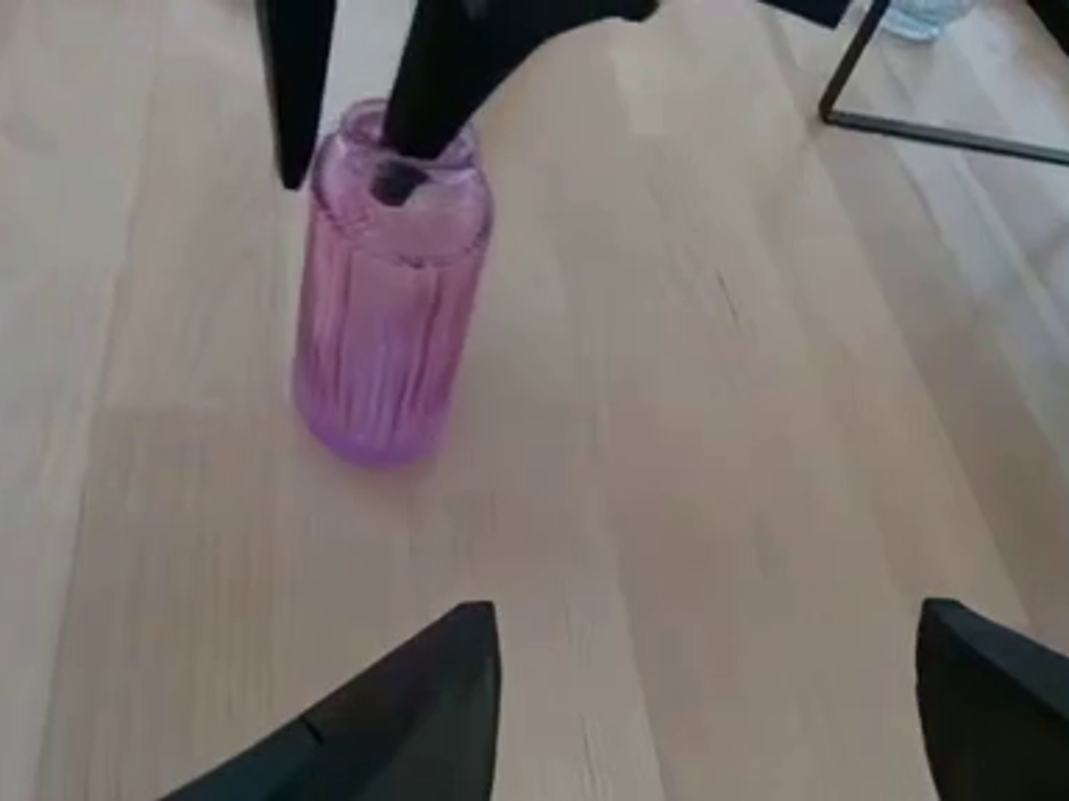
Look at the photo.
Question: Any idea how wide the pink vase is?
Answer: Approx. 4.2 cm.

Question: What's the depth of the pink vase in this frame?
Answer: Approx. 21.0 cm.

